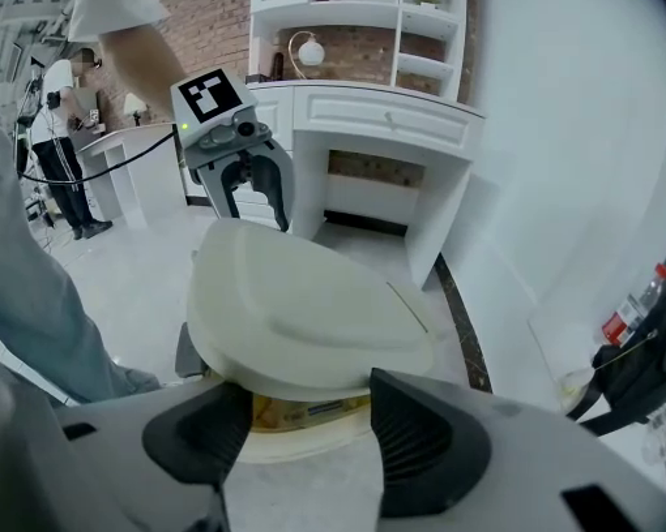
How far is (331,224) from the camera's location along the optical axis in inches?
55.11

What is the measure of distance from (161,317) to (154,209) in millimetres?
1122

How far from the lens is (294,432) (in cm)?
12.9

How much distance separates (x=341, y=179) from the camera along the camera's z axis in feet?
4.100

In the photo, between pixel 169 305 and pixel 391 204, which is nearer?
pixel 169 305

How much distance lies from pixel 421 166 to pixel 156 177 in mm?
1925

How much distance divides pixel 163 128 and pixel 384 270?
6.090 ft

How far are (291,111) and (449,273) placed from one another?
949 millimetres

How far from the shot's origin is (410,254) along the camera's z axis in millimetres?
1105

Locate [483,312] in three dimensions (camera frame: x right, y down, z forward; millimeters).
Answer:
(528, 153, 594)

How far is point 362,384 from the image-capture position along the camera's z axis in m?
0.111

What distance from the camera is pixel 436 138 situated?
1.750 feet

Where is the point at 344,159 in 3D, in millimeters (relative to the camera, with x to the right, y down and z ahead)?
(79, -684, 1196)

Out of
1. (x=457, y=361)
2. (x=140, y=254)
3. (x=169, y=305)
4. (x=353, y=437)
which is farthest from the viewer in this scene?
(x=140, y=254)

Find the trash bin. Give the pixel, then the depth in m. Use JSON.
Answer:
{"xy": [297, 446], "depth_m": 0.122}

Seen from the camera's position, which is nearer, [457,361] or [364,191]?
[457,361]

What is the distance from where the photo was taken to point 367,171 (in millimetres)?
1215

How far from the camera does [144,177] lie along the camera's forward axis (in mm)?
1035
